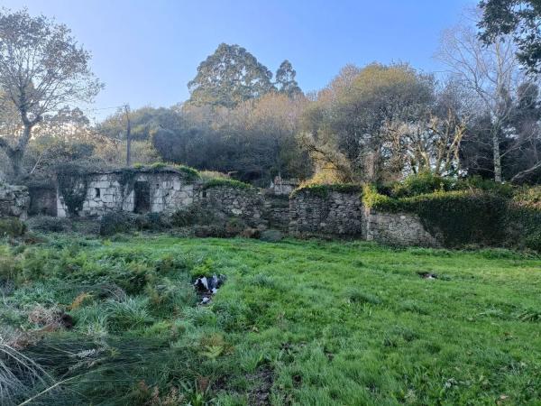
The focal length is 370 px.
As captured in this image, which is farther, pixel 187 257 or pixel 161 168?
pixel 161 168

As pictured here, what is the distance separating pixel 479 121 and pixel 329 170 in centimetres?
906

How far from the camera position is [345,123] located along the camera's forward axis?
2155 cm

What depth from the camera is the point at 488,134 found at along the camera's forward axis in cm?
2091

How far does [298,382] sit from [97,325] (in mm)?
2180

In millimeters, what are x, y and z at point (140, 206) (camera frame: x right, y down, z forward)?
(-6686, 162, 18734)

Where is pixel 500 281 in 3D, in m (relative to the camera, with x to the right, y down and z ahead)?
(4.76, 1.61, 7.55)

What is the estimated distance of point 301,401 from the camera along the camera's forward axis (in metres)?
2.71

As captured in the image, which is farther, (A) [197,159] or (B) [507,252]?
(A) [197,159]

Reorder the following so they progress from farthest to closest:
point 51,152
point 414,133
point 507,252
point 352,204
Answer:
point 51,152 → point 414,133 → point 352,204 → point 507,252

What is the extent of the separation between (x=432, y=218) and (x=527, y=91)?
42.2ft

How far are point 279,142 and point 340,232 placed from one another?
40.6 ft

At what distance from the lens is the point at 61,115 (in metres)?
22.2

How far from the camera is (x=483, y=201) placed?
45.1 ft

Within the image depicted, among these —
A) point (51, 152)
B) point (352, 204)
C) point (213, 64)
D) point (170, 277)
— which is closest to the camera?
point (170, 277)

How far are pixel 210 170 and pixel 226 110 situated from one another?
9.69m

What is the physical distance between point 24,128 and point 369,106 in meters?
19.8

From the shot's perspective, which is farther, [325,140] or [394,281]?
[325,140]

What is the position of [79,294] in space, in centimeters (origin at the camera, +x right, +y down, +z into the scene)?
(-257, 123, 491)

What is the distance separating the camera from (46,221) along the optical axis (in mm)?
14609

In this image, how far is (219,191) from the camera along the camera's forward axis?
58.0 ft

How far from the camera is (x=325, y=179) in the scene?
2058cm

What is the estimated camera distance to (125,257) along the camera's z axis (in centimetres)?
693
